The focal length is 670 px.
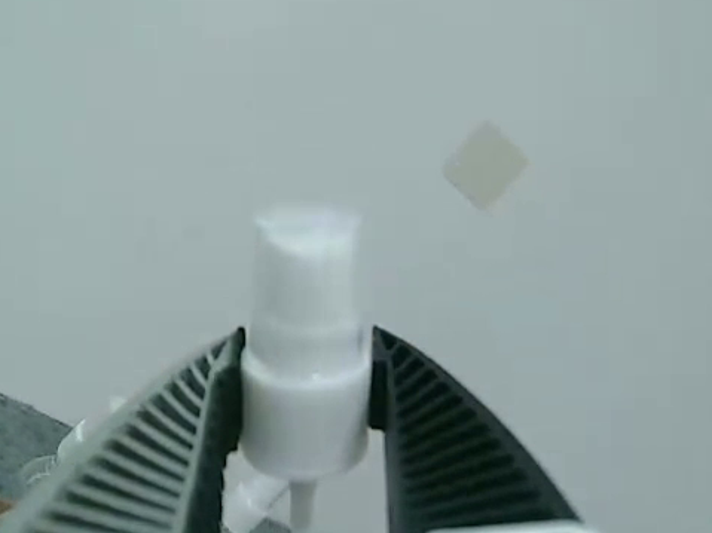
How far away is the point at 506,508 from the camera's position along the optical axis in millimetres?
85

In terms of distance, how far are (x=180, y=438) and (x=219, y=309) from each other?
506 mm

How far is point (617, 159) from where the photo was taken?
0.597 metres

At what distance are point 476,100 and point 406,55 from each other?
0.231 feet

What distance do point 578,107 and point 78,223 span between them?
0.432 metres

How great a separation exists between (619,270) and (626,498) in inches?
10.44

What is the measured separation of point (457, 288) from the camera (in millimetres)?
625

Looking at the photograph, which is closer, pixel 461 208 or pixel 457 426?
pixel 457 426

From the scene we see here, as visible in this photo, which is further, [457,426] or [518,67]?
[518,67]

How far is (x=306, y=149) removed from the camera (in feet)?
1.803

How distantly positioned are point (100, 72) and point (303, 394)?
0.454 meters

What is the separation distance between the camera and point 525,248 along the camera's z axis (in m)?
0.617

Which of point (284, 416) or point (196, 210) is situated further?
point (196, 210)

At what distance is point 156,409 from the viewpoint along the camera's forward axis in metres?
0.102

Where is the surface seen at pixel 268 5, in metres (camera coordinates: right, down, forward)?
(-0.066, -0.197, 0.500)

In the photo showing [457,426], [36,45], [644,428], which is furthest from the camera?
[644,428]

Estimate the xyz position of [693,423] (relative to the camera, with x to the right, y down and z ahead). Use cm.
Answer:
(35.1, 16.3, 71.3)

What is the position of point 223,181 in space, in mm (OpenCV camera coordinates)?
(-109, -70, 547)

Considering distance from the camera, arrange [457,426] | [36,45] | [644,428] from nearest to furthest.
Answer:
[457,426]
[36,45]
[644,428]

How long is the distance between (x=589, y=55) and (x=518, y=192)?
0.416 feet

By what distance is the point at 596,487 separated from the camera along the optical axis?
2.373 feet

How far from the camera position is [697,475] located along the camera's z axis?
73.5 centimetres

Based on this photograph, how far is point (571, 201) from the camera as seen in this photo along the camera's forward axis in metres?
0.603
